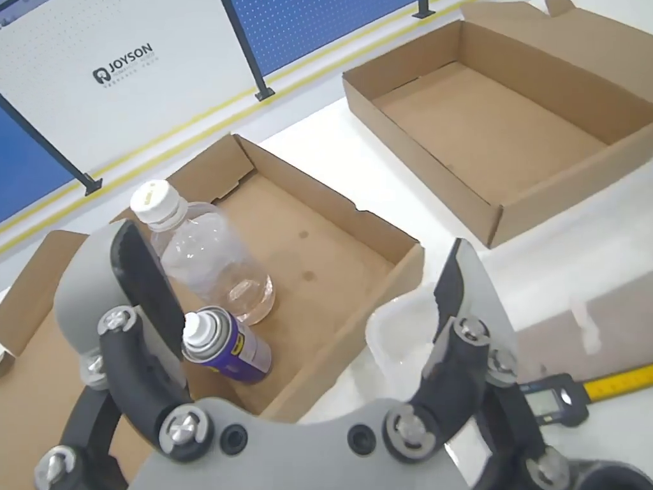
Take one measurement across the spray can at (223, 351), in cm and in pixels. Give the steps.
Physical span ≈ 4.1 cm
Edge pixels: (216, 371), (237, 319)
Apparent span = √((237 - 216)² + (371 - 319)²) = 56 px
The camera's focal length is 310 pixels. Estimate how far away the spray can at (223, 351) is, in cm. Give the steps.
Depth = focal length × physical span / apparent span = 310 × 4.1 / 56 = 22.7 cm
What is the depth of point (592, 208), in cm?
29.6
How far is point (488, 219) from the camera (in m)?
0.274
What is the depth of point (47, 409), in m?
0.328
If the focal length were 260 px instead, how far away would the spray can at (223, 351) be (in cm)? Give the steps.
Depth = focal length × physical span / apparent span = 260 × 4.1 / 56 = 19.0 cm
